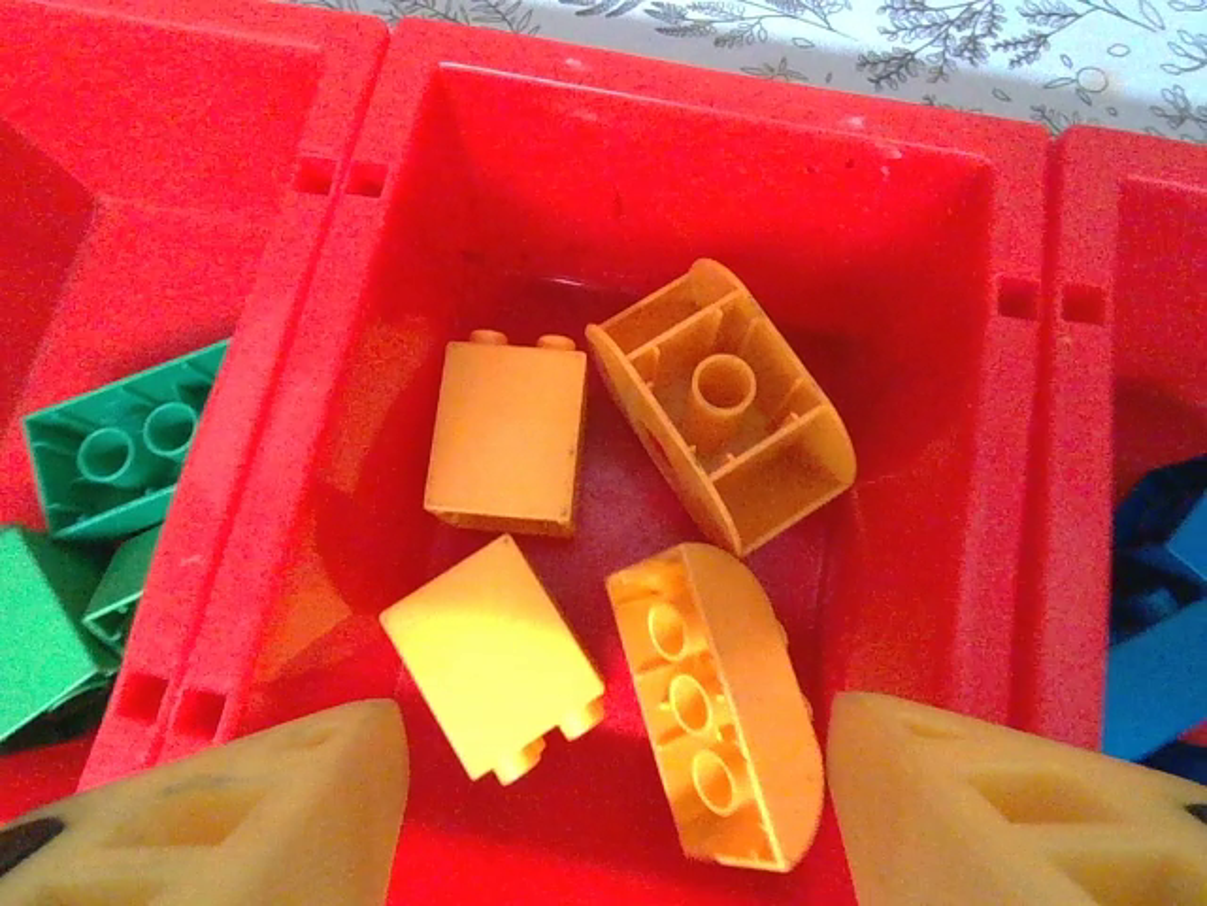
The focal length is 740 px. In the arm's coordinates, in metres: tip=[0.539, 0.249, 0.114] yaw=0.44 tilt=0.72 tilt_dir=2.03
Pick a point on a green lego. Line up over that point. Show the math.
Green lego: at (106, 448)
Spot straight below the gripper: (622, 700)
Offset right in the image ≈ -0.123 m
Offset up in the image ≈ 0.061 m
Image right, in the arm's axes = (cos(yaw), sin(yaw)) = (cos(0.44), sin(0.44)) = (0.905, 0.426)
Image up, in the arm's axes = (-sin(yaw), cos(yaw)) = (-0.426, 0.905)
Move = offset right × image right + offset up × image up = -0.123 × (0.905, 0.426) + 0.061 × (-0.426, 0.905) = (-0.137, 0.003) m
New position = tip + move = (0.539, 0.249) + (-0.137, 0.003) = (0.402, 0.252) m
Length of the move = √((-0.137)² + 0.003²) = 0.137 m
Lined up to begin with (within 0.02 m)? 0.137 ≥ 0.02, so no
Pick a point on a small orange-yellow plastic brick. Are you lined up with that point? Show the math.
Small orange-yellow plastic brick: at (727, 712)
Spot straight below the gripper: (622, 700)
Offset right in the image ≈ 0.022 m
Offset up in the image ≈ -0.001 m
Image right, in the arm's axes = (cos(yaw), sin(yaw)) = (cos(0.44), sin(0.44)) = (0.905, 0.426)
Image up, in the arm's axes = (-sin(yaw), cos(yaw)) = (-0.426, 0.905)
Move = offset right × image right + offset up × image up = 0.022 × (0.905, 0.426) + (-0.001) × (-0.426, 0.905) = (0.020, 0.008) m
New position = tip + move = (0.539, 0.249) + (0.020, 0.008) = (0.559, 0.257) m
Length of the move = √(0.020² + 0.008²) = 0.022 m
Lined up (within 0.02 m)? 0.022 ≥ 0.02, so no
